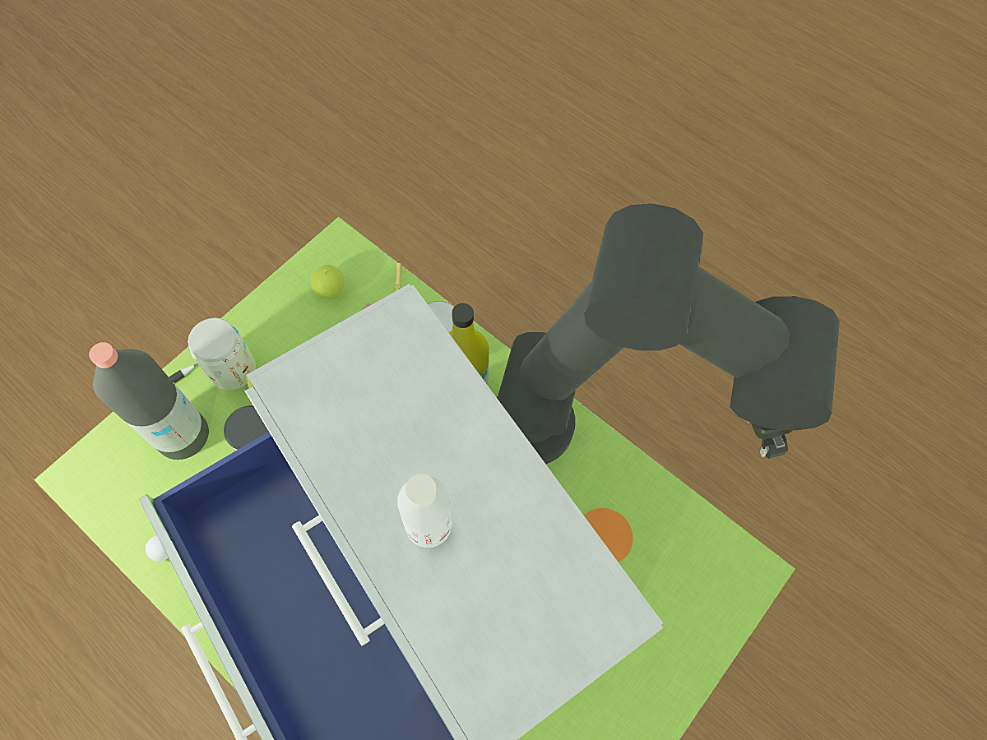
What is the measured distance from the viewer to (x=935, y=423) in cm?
229.4

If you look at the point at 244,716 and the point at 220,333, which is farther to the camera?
the point at 244,716

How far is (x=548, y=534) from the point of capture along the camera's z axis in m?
0.89

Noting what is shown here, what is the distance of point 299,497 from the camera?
113.1 cm

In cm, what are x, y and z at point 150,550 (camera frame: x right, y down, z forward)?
(-52.0, 27.3, 118.3)

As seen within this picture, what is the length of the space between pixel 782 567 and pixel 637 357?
1.19 m

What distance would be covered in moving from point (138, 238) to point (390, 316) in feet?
6.04

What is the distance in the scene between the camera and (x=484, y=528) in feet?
2.91

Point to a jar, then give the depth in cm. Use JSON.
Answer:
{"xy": [221, 353], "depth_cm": 122.8}

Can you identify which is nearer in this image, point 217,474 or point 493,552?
point 493,552

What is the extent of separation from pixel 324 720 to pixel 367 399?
426 mm

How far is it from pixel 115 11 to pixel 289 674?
110.53 inches

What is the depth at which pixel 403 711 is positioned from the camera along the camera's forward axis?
3.330 ft

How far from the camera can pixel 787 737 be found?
76.06 inches

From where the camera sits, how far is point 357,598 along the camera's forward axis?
107.3cm

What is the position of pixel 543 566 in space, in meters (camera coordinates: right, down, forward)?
(0.055, 0.220, 0.870)

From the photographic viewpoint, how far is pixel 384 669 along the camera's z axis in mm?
1036

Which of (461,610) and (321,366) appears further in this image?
(321,366)
